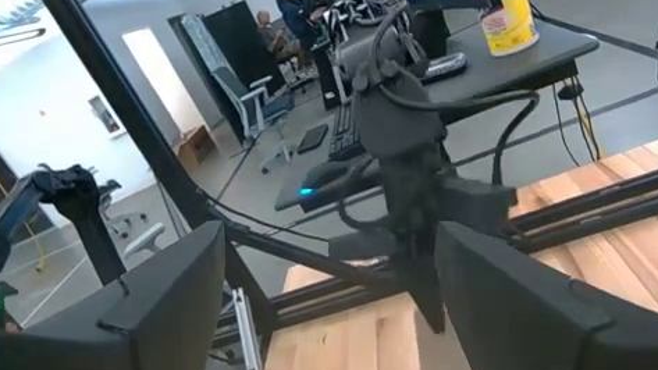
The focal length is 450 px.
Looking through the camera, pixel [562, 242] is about 27.6 inches away.
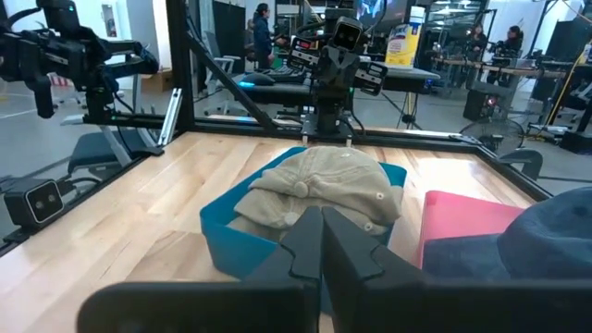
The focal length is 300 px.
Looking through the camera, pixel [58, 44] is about 24.3 inches away.
